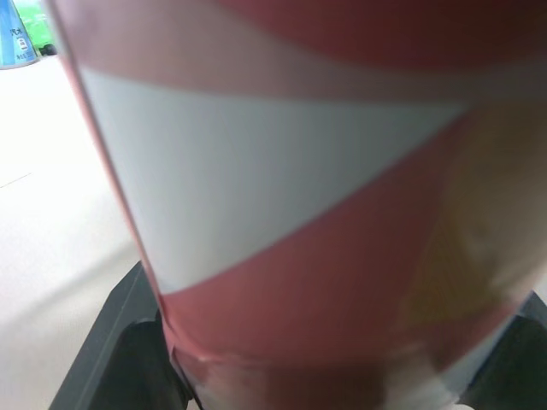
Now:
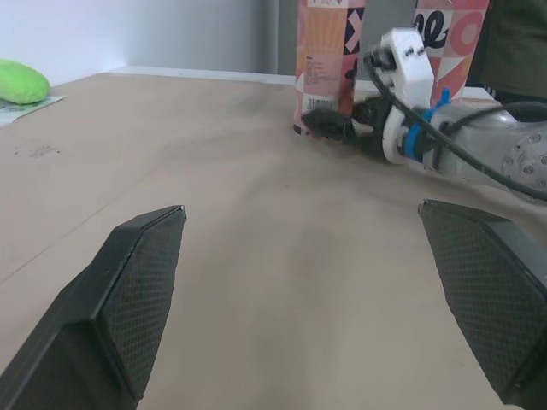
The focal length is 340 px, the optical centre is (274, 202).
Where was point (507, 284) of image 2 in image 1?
on the gripper
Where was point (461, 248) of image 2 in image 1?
on the gripper
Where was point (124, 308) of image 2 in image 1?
on the gripper
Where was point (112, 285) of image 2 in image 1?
on the gripper
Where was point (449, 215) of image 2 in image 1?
on the gripper
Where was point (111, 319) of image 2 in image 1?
on the gripper
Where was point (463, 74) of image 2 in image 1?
out of view
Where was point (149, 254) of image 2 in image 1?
on the gripper
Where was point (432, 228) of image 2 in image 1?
on the gripper
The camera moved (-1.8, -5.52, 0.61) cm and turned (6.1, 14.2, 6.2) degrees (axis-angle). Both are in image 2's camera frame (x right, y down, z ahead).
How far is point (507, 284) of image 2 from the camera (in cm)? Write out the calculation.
Same point in image 1: it moves with the camera, so can't triangulate
Depth by eye ≈ 6.5 cm
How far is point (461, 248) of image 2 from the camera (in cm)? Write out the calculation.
Same point in image 1: it moves with the camera, so can't triangulate
Depth by eye ≈ 8.1 cm
